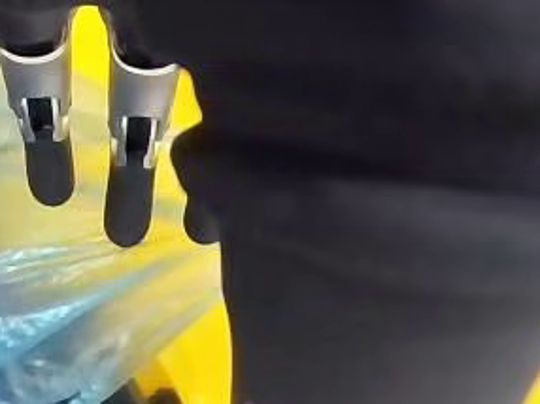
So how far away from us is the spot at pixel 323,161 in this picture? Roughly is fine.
Approximately 7 centimetres.

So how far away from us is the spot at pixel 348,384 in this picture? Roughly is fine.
Approximately 7 centimetres.

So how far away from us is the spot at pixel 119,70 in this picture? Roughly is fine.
Approximately 13 centimetres.

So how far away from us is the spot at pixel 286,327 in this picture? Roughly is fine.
Approximately 7 centimetres.

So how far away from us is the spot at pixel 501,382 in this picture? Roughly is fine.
Approximately 7 centimetres.

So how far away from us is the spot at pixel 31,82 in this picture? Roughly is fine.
Approximately 14 centimetres.

